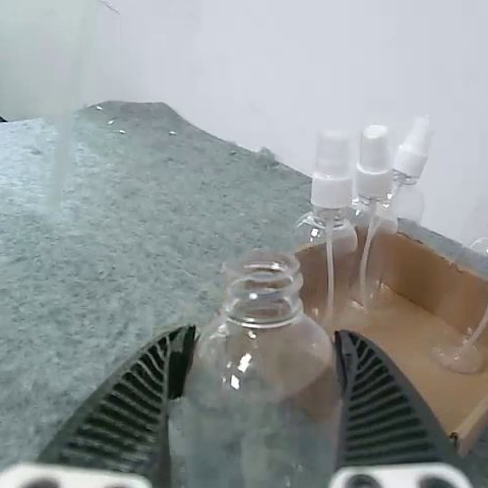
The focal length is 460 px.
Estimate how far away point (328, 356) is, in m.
0.120
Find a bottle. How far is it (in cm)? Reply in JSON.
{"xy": [260, 401], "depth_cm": 10.9}
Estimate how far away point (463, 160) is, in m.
0.443
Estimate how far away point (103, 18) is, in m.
0.679
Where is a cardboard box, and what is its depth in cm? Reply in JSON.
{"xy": [416, 314], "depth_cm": 35.7}
